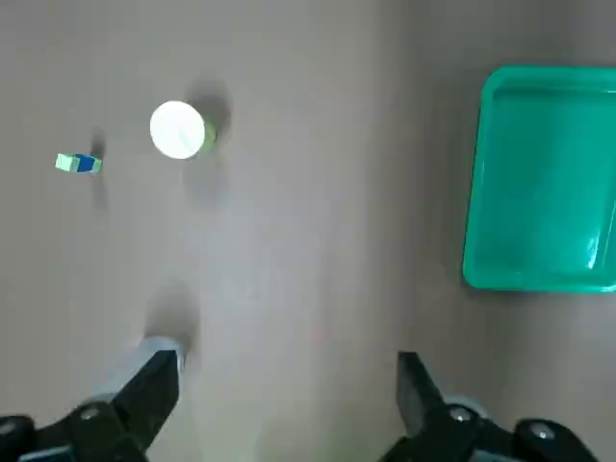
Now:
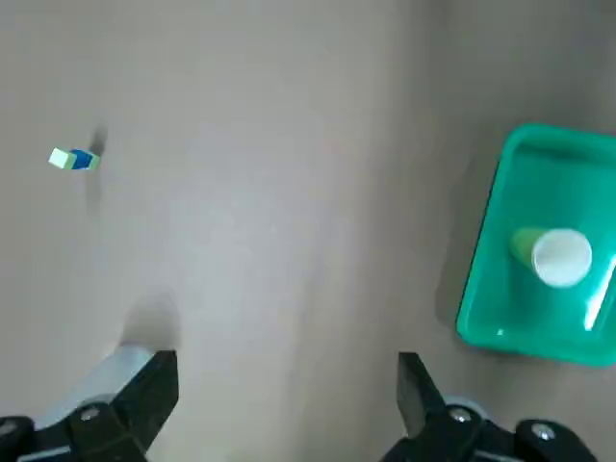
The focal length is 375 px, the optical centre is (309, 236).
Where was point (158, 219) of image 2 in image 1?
[164, 212]
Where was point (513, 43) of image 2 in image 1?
out of view
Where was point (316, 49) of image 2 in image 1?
[290, 26]
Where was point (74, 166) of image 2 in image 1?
[79, 170]
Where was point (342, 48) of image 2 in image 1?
[315, 22]
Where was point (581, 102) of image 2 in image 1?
[553, 40]
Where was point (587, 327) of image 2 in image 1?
[588, 259]
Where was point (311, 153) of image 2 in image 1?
[299, 127]
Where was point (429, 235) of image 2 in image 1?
[423, 190]
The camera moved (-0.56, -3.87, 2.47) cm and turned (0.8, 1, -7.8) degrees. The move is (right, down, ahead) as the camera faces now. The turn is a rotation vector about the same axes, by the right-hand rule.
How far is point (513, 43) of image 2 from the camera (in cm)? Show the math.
Same point in image 1: out of view, so can't triangulate
Depth ≈ 52.2 cm
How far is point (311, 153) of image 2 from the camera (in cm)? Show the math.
Same point in image 1: (299, 127)
Lens distortion: small
Without the rotation = (299, 127) rotated by (-0.8, -1, 7.8) degrees = (307, 132)
Shift in y = 132 − 153 = -21 px
Pixels from centre = 132 − 236 = -104 px
Depth = (focal length × move down − pixels from centre × move ahead) ÷ shift = (375 × (-3.87) − (-104) × 2.47) ÷ (-21) = (-1451.25 − (-256.88)) ÷ (-21) = -1194.37 ÷ (-21) = 56.9 cm
